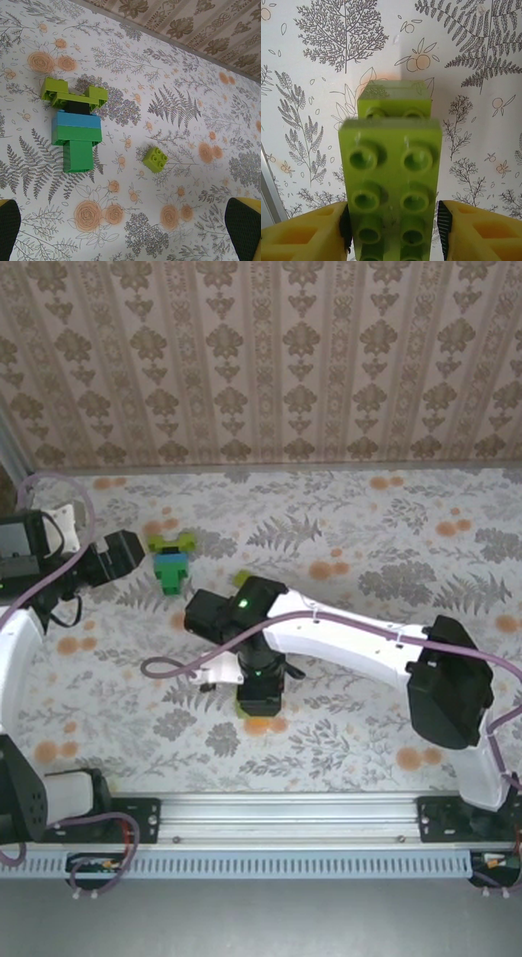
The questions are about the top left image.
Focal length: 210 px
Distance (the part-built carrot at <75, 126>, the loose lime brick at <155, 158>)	14.7 cm
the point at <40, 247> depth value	24.4 cm
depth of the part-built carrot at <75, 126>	28.2 cm
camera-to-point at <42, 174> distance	27.1 cm
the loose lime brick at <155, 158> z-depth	35.7 cm
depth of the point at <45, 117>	29.7 cm
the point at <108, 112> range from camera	36.0 cm
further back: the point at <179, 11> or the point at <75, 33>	the point at <179, 11>
